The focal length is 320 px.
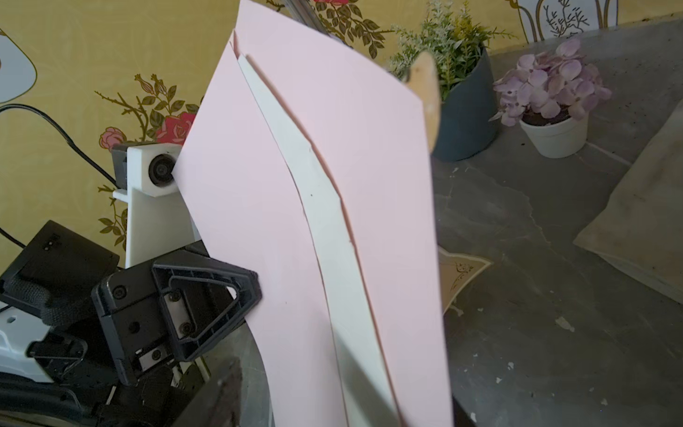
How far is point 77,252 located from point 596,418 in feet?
1.41

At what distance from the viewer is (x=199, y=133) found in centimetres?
17.6

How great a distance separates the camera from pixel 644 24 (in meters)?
0.44

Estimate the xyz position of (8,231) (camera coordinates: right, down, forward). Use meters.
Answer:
(-0.594, 0.029, 0.519)

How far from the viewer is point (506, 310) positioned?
34.0 centimetres

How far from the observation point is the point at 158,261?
195 millimetres

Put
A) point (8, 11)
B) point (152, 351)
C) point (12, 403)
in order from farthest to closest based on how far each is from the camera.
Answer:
point (8, 11) → point (12, 403) → point (152, 351)

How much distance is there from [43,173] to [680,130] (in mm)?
899

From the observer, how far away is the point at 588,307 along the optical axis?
0.31 m

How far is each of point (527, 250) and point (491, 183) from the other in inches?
4.07

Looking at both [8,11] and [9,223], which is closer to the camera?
[8,11]

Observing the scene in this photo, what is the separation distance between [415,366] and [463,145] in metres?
0.42

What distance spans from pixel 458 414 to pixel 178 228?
20.3 centimetres

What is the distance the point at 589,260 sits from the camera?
0.33 meters

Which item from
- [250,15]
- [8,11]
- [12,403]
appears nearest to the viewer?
[250,15]

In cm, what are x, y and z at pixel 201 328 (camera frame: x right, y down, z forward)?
(-8.9, 6.8, 19.9)

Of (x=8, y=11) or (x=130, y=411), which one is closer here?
(x=130, y=411)

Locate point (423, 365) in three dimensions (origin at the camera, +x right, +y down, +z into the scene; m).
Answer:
(0.018, 0.031, 0.074)

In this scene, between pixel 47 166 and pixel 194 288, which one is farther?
pixel 47 166

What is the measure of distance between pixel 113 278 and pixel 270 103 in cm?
15.0

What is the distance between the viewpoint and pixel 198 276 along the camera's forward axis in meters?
0.19

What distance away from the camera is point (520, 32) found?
21.82 inches

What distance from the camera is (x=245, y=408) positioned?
1.487ft
